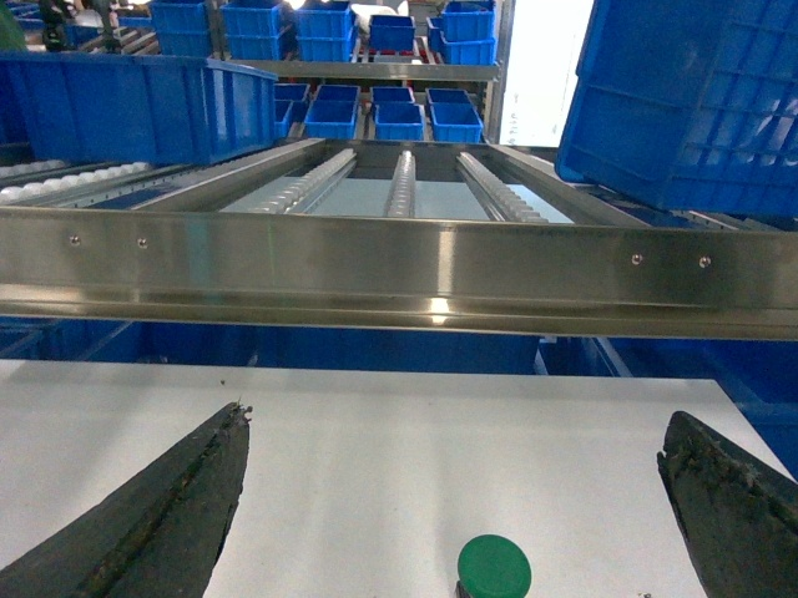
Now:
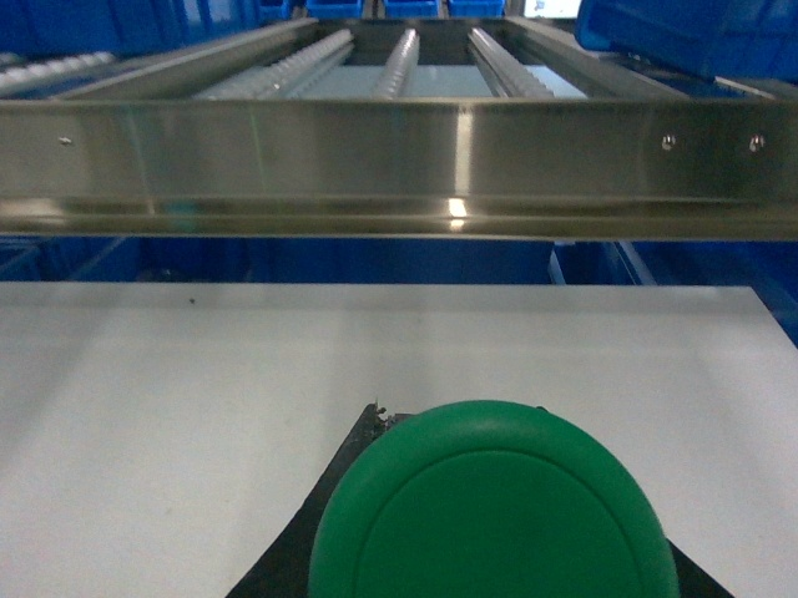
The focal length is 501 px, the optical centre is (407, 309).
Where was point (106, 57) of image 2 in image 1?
[143, 166]
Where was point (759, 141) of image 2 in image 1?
[707, 260]
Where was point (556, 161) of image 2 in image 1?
[548, 271]
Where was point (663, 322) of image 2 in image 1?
[642, 408]
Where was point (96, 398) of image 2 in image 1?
[137, 468]
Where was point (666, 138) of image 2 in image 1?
[634, 256]
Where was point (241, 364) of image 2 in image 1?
[270, 439]
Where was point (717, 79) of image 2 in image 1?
[671, 211]
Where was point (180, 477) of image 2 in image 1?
hidden
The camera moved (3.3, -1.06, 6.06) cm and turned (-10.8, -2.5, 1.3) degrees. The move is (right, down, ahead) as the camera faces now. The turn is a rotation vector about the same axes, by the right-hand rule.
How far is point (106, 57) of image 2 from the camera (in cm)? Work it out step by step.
Same point in image 1: (143, 166)
Lens distortion: small
Corrected for the turn = (143, 166) rotated by (10.8, 2.5, -1.3) degrees = (148, 68)
Shift in x = 148 - 106 = 42 px
Pixels from centre = 148 - 407 = -259 px
Depth = (focal length · move right - pixels from centre · move ahead) / shift = (501 · 3.3 - (-259) · 6.06) / 42 = (1653.3 - (-1569.54)) / 42 = 3222.84 / 42 = 76.7 cm
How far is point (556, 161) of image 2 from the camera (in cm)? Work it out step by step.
Same point in image 1: (548, 271)
Lens distortion: small
Corrected for the turn = (548, 271) rotated by (10.8, 2.5, -1.3) degrees = (575, 169)
Shift in x = 575 - 556 = 19 px
Pixels from centre = 575 - 407 = 168 px
Depth = (focal length · move right - pixels from centre · move ahead) / shift = (501 · 3.3 - 168 · 6.06) / 19 = (1653.3 - 1018.08) / 19 = 635.22 / 19 = 33.4 cm
